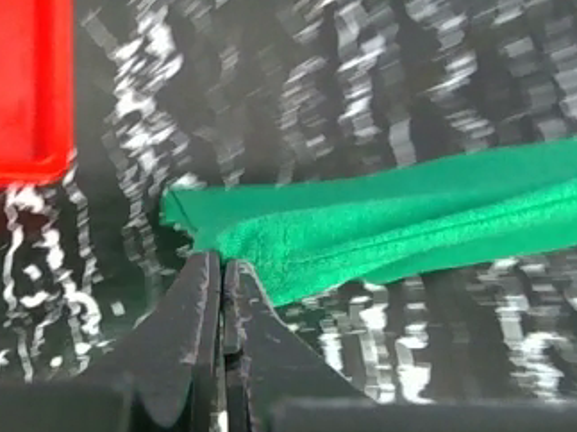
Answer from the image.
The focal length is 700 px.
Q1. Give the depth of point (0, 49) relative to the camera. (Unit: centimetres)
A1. 54.2 cm

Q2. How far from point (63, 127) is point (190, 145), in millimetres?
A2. 142 mm

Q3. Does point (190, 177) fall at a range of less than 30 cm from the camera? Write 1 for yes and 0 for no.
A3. 0

